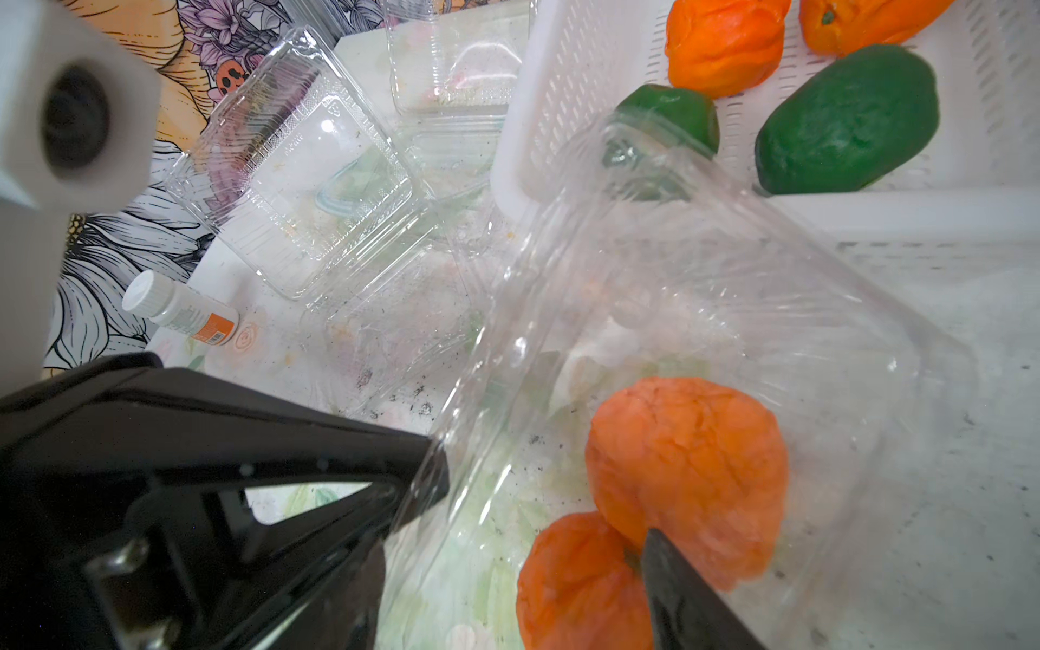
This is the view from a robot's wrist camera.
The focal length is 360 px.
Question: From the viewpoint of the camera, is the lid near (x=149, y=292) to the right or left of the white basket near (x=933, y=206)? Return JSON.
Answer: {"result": "left"}

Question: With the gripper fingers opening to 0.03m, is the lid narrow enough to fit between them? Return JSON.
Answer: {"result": false}

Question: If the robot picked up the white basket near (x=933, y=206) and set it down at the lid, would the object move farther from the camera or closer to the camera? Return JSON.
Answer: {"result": "farther"}

